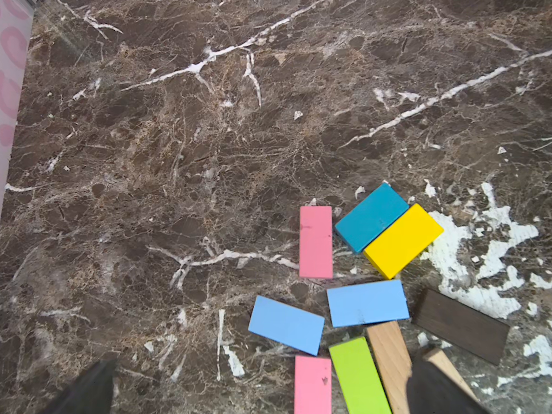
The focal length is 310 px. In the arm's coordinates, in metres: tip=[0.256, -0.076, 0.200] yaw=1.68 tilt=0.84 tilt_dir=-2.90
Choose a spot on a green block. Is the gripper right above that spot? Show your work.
Green block: at (351, 359)
Going straight down, the gripper lands at: (292, 345)
Error right in the picture ≈ 0.046 m
Error up in the picture ≈ -0.009 m
Picture right, in the arm's axes = (cos(yaw), sin(yaw)) = (cos(1.68), sin(1.68)) = (-0.109, 0.994)
Picture up, in the arm's axes = (-sin(yaw), cos(yaw)) = (-0.994, -0.109)
Move = error right × picture right + error up × picture up = 0.046 × (-0.109, 0.994) + (-0.009) × (-0.994, -0.109) = (0.004, 0.047) m
Goal = tip + move = (0.256, -0.076) + (0.004, 0.047) = (0.260, -0.029) m
Length of the move = √(0.004² + 0.047²) = 0.047 m
Lined up (within 0.02 m)? 0.047 ≥ 0.02, so no
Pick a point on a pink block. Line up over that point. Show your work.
Pink block: at (312, 367)
Going straight down, the gripper lands at: (292, 345)
Error right in the picture ≈ 0.015 m
Error up in the picture ≈ -0.015 m
Picture right, in the arm's axes = (cos(yaw), sin(yaw)) = (cos(1.68), sin(1.68)) = (-0.109, 0.994)
Picture up, in the arm's axes = (-sin(yaw), cos(yaw)) = (-0.994, -0.109)
Move = error right × picture right + error up × picture up = 0.015 × (-0.109, 0.994) + (-0.015) × (-0.994, -0.109) = (0.013, 0.017) m
Goal = tip + move = (0.256, -0.076) + (0.013, 0.017) = (0.269, -0.059) m
Length of the move = √(0.013² + 0.017²) = 0.021 m
Lined up to begin with (within 0.02 m)? 0.021 ≥ 0.02, so no
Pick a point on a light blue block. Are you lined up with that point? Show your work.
Light blue block: at (370, 303)
Going straight down, the gripper lands at: (292, 345)
Error right in the picture ≈ 0.065 m
Error up in the picture ≈ 0.030 m
Picture right, in the arm's axes = (cos(yaw), sin(yaw)) = (cos(1.68), sin(1.68)) = (-0.109, 0.994)
Picture up, in the arm's axes = (-sin(yaw), cos(yaw)) = (-0.994, -0.109)
Move = error right × picture right + error up × picture up = 0.065 × (-0.109, 0.994) + 0.030 × (-0.994, -0.109) = (-0.037, 0.061) m
Goal = tip + move = (0.256, -0.076) + (-0.037, 0.061) = (0.219, -0.015) m
Length of the move = √((-0.037)² + 0.061²) = 0.071 m
Lined up (within 0.02 m)? 0.071 ≥ 0.02, so no
